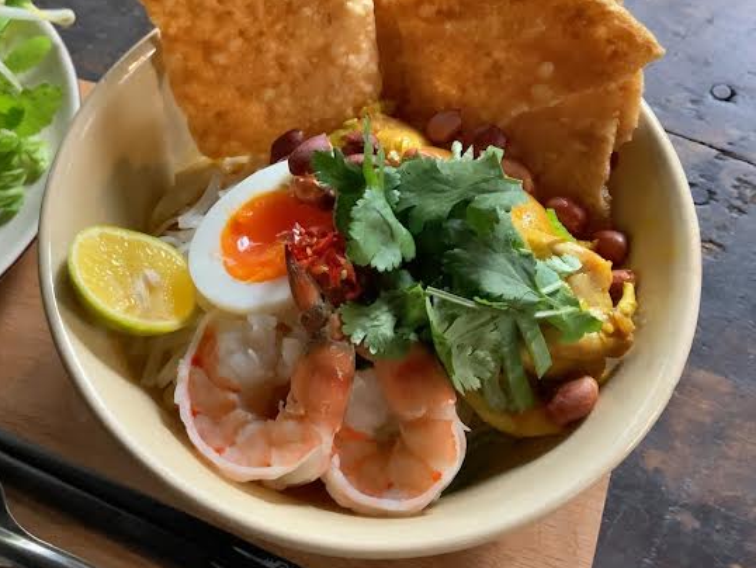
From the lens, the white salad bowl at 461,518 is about 401 mm away.
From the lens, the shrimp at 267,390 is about 441 mm away.
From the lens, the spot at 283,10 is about 479 mm away.
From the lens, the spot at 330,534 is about 397 mm away.
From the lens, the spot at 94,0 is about 597 mm away.
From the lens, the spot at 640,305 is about 433 mm away.
